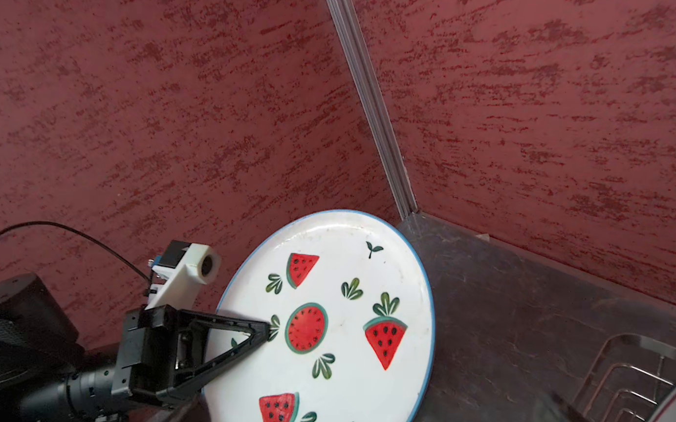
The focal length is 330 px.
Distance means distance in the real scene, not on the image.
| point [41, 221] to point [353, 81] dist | 56.8 centimetres. |
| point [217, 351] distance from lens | 29.9 centimetres. |
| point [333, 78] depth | 68.0 centimetres. |
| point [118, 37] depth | 51.9 centimetres. |
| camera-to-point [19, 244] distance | 51.8 centimetres. |
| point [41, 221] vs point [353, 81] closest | Point [41, 221]. |
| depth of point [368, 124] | 73.9 centimetres. |
